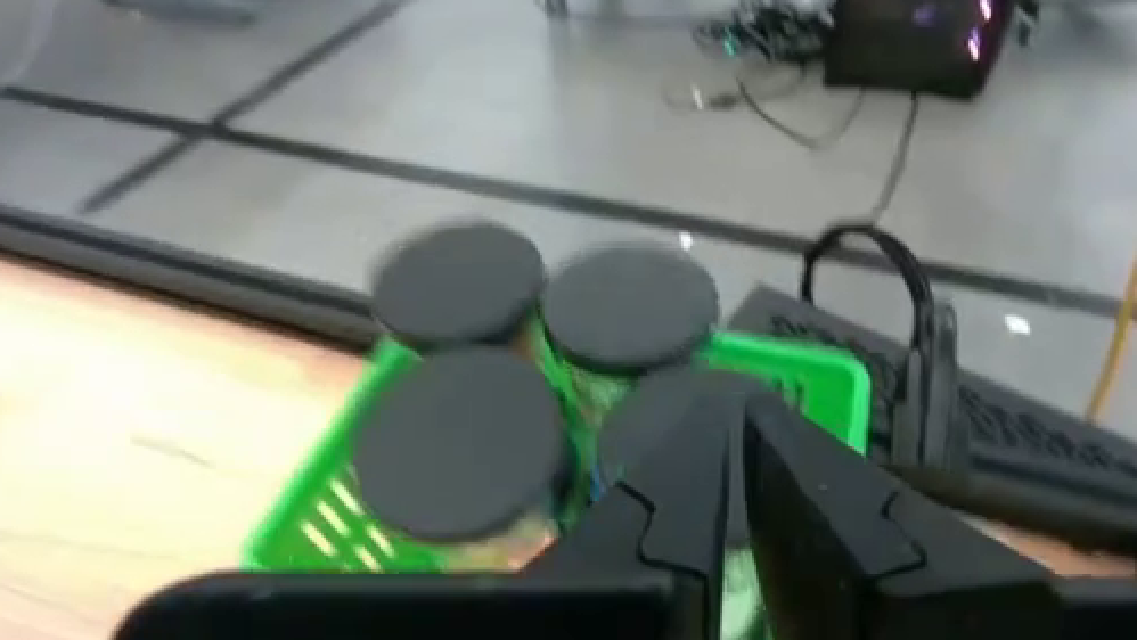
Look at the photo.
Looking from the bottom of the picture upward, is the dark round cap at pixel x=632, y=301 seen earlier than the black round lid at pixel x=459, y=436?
no
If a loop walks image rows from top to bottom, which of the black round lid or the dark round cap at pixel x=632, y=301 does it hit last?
the black round lid
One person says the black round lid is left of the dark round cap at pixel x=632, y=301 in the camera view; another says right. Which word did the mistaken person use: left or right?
right
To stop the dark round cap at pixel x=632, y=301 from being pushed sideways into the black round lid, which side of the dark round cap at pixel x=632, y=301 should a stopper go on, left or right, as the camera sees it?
left
